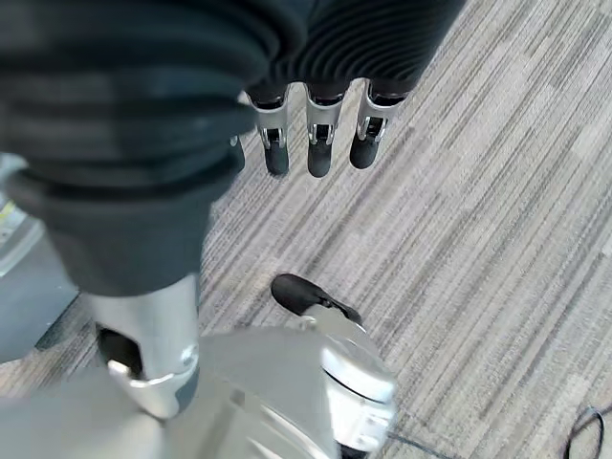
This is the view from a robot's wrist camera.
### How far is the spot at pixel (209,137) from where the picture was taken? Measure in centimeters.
Roughly 4.8 cm from the viewpoint.

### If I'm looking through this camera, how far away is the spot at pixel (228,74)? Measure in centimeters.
I'd estimate 4.7 cm.

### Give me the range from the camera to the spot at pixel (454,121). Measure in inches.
Roughly 23.5 in from the viewpoint.

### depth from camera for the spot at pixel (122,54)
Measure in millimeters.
I'd estimate 37 mm.

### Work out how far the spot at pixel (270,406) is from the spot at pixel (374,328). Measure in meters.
I get 0.440 m.

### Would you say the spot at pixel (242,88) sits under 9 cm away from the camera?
Yep.

